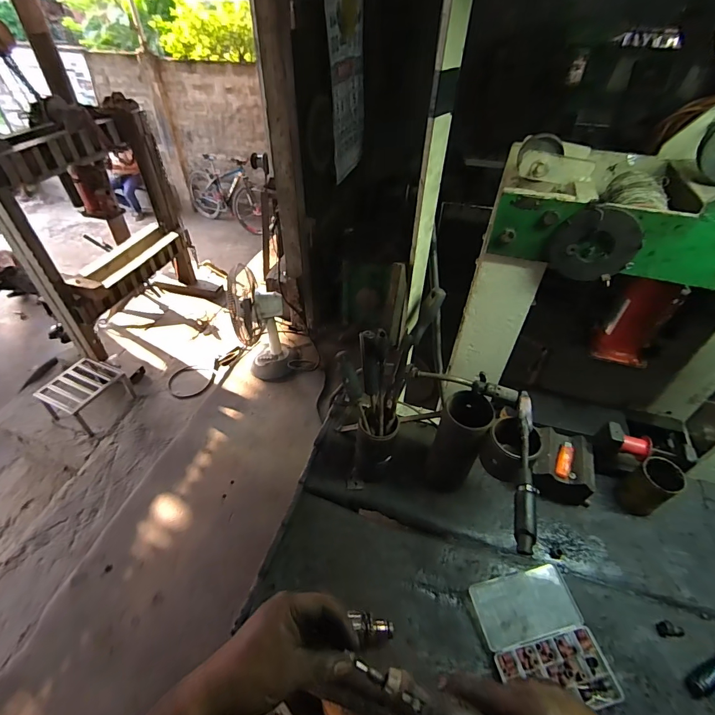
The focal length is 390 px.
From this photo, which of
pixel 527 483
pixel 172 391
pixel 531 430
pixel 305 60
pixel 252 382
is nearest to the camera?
pixel 527 483

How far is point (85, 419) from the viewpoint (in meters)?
2.167

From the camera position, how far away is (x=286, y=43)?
1515mm

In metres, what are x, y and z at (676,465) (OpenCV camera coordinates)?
(0.631, 0.214, 0.766)

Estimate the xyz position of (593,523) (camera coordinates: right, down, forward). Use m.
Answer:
(0.487, 0.343, 0.800)

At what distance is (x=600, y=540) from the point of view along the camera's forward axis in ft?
2.552

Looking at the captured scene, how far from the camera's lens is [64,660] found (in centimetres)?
126.0

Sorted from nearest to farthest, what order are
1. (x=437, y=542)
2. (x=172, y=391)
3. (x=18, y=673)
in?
(x=437, y=542), (x=18, y=673), (x=172, y=391)

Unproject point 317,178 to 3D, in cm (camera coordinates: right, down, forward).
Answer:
(-20.3, -90.5, 196.0)

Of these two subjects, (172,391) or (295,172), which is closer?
(295,172)

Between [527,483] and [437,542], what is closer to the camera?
[527,483]

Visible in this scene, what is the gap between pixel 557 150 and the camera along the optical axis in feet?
2.533

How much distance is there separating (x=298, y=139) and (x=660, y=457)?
176.5cm

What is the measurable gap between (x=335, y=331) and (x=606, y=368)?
5.068 feet

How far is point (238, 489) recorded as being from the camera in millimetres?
1762

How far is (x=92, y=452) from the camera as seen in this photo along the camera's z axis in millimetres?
2142

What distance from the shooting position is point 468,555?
2.463 ft

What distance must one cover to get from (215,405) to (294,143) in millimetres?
1375

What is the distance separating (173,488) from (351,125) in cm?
220.2

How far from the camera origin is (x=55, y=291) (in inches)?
84.05

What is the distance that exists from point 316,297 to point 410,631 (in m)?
1.933

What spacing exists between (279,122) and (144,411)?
1828 mm

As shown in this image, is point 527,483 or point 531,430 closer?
point 527,483
